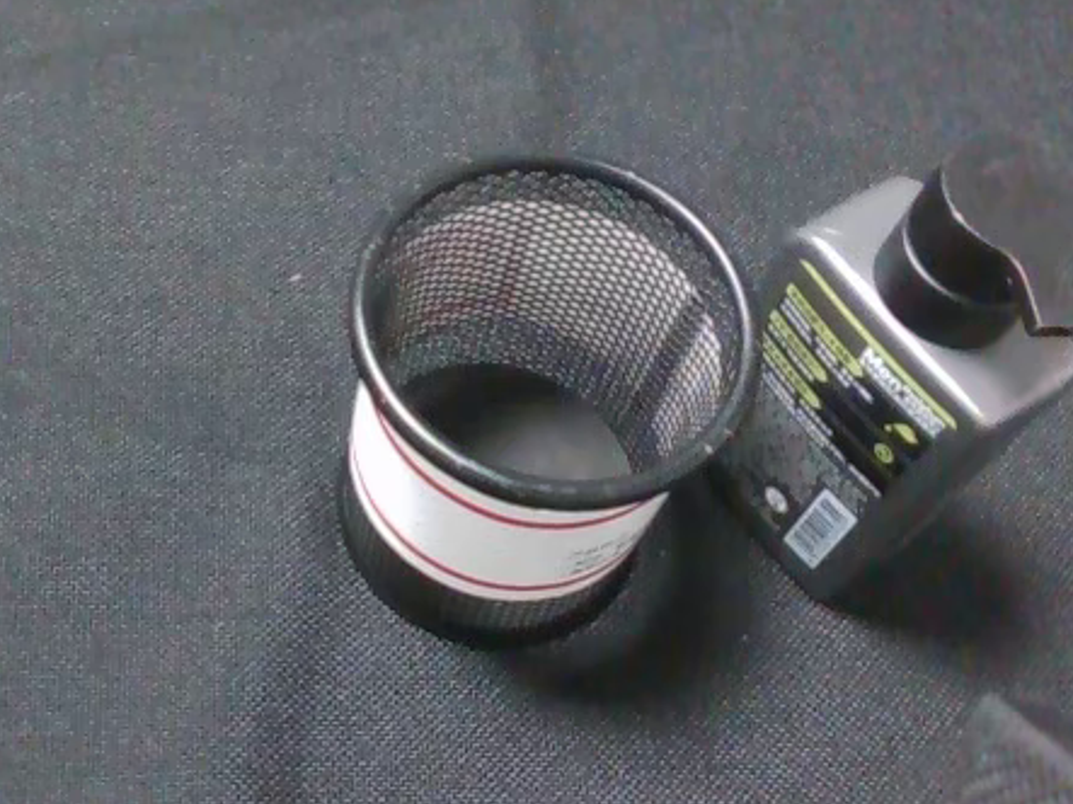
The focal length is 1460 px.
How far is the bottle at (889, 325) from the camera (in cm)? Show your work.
Actual span: about 6.4 cm
Opposite edges: (798, 230), (1004, 446)
Apparent span = sqrt((1004 - 798)^2 + (446 - 230)^2) = 298 px
Distance from the camera = focal length * actual span / apparent span = 1460 * 6.4 / 298 = 31.4 cm
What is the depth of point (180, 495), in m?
0.39
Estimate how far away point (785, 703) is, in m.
0.38
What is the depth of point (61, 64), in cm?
45.1
